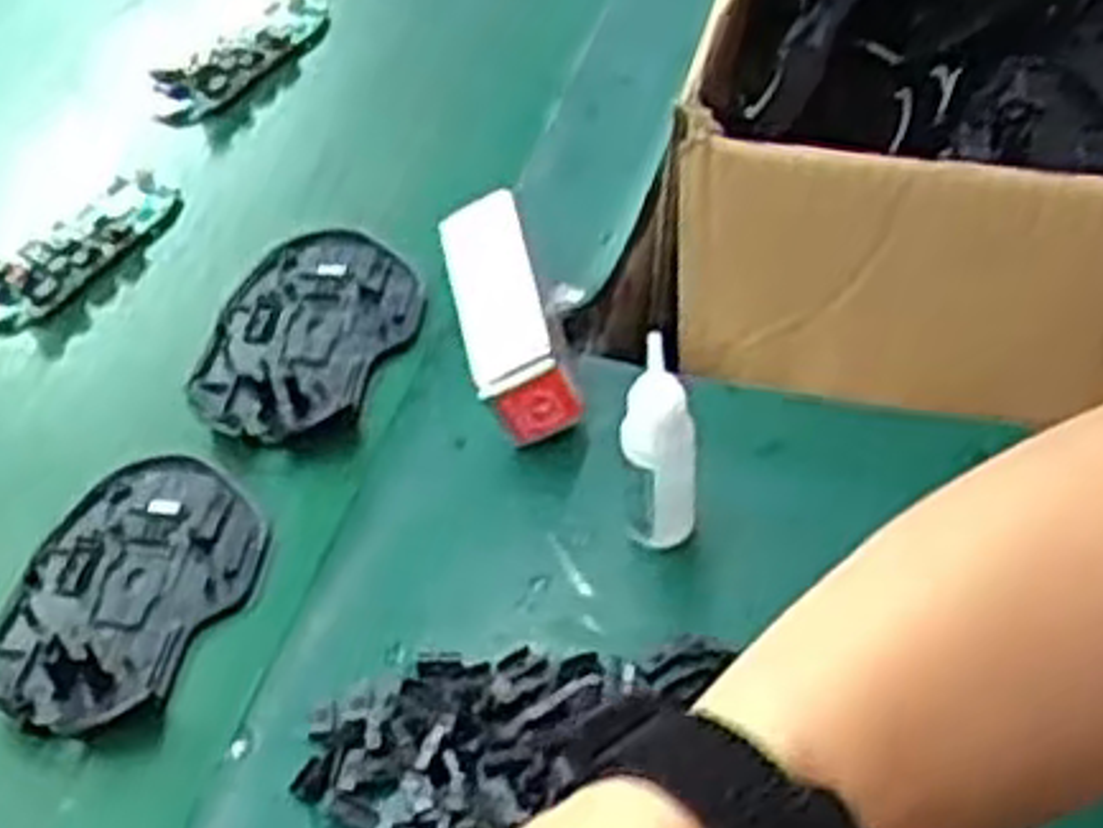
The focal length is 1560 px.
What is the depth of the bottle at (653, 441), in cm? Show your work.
Endpoints: (648, 334), (676, 550)
Actual span ~ 6.5 cm
Span in the image = sqrt((676 - 648)**2 + (550 - 334)**2) = 218 px
Depth = focal length * actual span / span in the image = 1560 * 6.5 / 218 = 46.5 cm
